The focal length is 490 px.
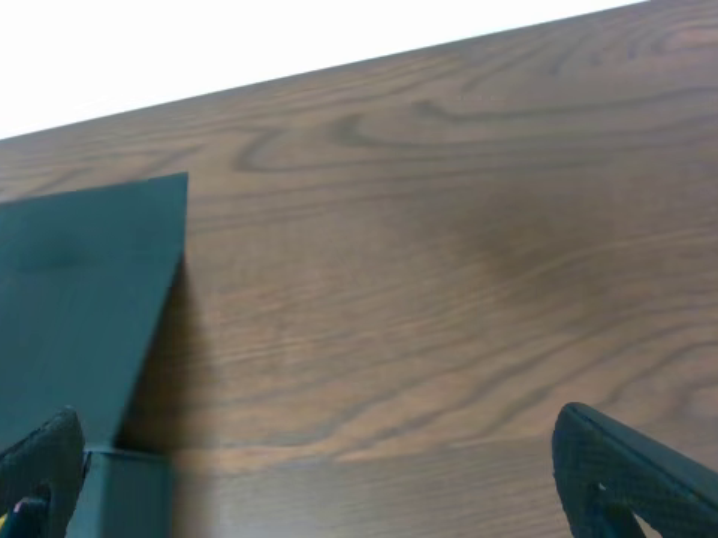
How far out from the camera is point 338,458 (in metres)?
0.322

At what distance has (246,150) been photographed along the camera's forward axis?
0.431m

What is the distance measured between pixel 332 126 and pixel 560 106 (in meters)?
0.191

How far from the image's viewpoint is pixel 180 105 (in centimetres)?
46.0

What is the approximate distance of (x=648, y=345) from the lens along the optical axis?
336 millimetres

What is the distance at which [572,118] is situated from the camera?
16.27 inches

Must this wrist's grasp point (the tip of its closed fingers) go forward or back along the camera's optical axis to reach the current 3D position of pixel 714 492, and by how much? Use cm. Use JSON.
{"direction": "back", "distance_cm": 2.9}

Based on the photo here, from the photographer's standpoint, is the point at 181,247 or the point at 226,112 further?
the point at 226,112

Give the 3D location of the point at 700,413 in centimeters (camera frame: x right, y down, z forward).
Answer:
(20.9, 8.9, 31.8)

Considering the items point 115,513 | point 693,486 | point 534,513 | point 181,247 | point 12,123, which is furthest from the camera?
point 12,123

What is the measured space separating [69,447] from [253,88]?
16.95 inches

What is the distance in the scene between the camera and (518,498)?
30.6 cm

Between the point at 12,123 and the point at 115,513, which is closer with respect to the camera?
the point at 115,513

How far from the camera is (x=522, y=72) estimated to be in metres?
0.437

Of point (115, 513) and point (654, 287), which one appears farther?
point (654, 287)

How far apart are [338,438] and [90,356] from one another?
17.4 cm

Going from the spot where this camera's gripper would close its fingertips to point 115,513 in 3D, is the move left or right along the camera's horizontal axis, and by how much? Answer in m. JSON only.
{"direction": "left", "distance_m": 0.126}

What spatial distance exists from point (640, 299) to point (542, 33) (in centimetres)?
25.7

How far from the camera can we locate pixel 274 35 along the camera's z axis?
16.52 inches

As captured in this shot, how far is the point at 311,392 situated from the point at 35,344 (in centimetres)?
19.7

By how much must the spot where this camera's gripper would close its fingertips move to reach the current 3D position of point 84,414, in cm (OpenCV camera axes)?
(-15.0, 5.0, 17.2)

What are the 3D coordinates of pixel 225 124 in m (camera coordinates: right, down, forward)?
(-0.126, -0.135, 0.444)

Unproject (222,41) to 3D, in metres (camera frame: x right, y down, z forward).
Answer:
(-0.121, -0.202, 0.417)

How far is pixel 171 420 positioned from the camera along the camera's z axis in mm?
339

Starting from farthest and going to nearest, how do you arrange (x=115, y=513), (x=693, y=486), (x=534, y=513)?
(x=534, y=513) > (x=115, y=513) > (x=693, y=486)

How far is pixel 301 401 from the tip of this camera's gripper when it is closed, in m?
0.253

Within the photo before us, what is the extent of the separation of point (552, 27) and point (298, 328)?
356mm
